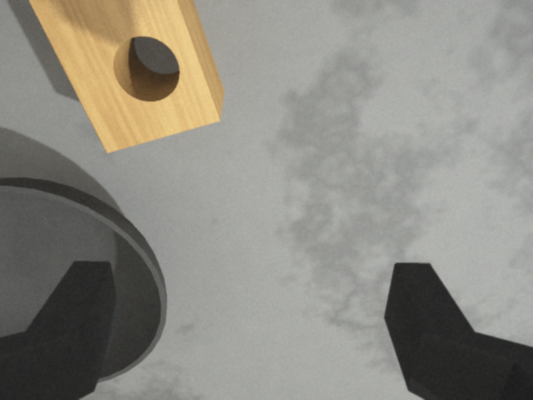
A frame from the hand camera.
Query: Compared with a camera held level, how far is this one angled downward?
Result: approx. 59°
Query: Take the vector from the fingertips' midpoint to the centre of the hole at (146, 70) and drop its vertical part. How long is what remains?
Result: approx. 4.8 cm
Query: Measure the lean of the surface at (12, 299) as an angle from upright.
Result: approx. 57°
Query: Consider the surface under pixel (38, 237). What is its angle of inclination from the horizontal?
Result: approx. 0°
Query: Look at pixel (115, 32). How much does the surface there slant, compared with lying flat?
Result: approx. 0°
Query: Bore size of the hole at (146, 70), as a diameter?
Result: approx. 2.6 cm
